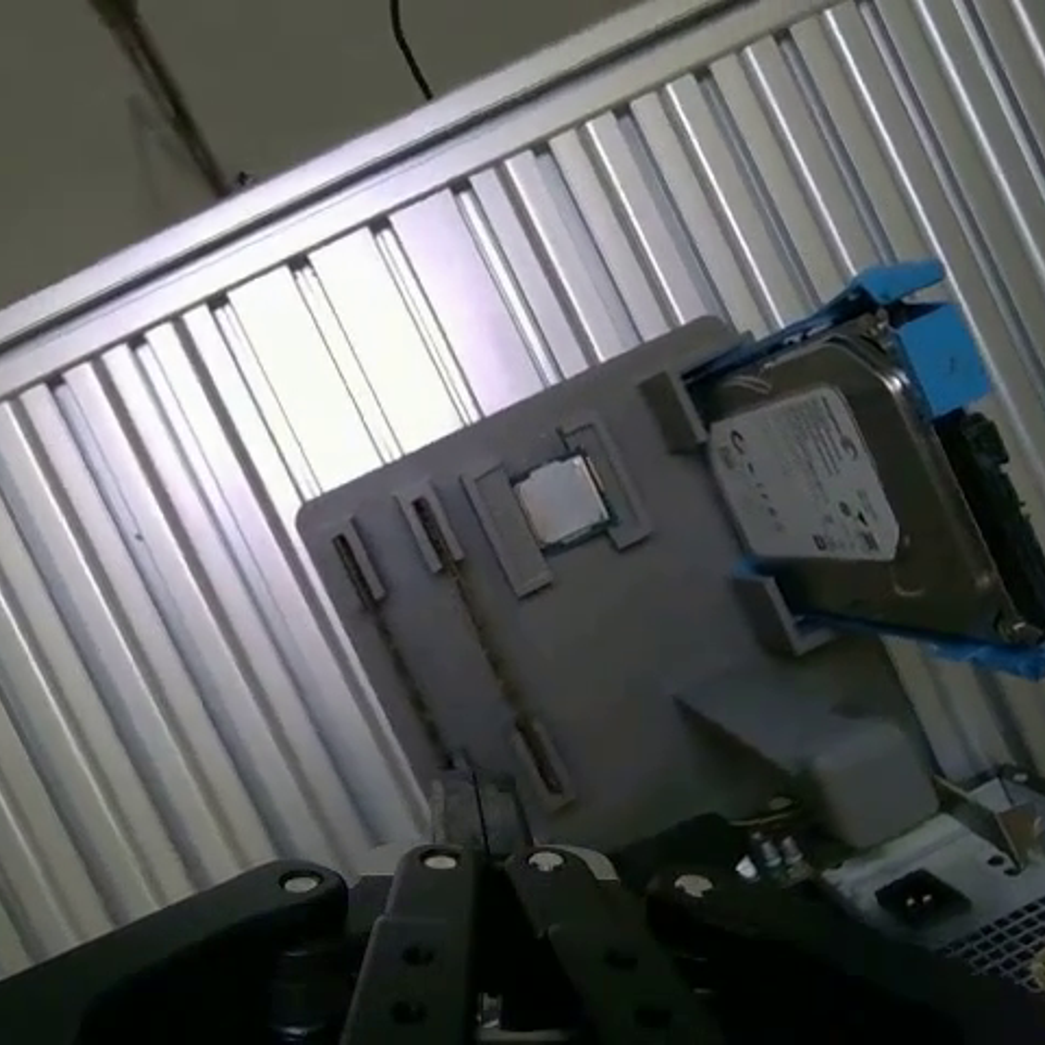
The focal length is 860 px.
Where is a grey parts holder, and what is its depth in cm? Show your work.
Position in the image: (530, 575)
Endpoints: (390, 719), (740, 554)
Span in the image = sqrt((740 - 390)**2 + (719 - 554)**2) = 387 px
True span ~ 16.8 cm
Distance from the camera = focal length * true span / span in the image = 860 * 16.8 / 387 = 37.3 cm
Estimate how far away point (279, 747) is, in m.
0.379
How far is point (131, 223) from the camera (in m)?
1.071
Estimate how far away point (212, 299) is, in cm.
37.6
